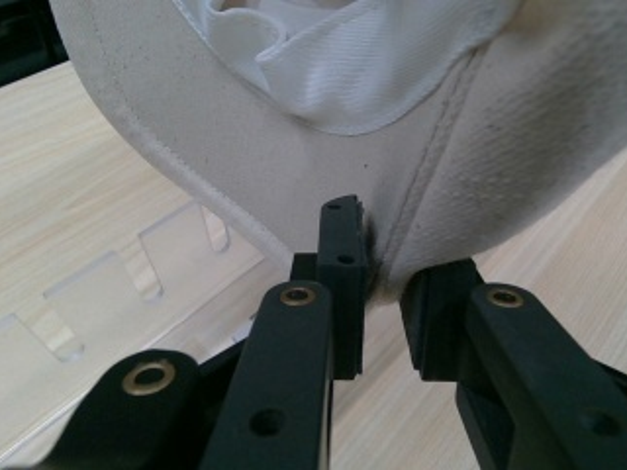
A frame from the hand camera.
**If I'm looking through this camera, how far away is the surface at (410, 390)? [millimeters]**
197 mm.

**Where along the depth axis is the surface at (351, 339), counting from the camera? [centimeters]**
8.5 cm.

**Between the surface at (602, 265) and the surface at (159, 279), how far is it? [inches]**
9.4 in.

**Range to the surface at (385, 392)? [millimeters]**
198 mm.

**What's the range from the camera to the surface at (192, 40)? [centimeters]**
16.6 cm.

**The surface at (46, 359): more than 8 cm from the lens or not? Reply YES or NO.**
YES.

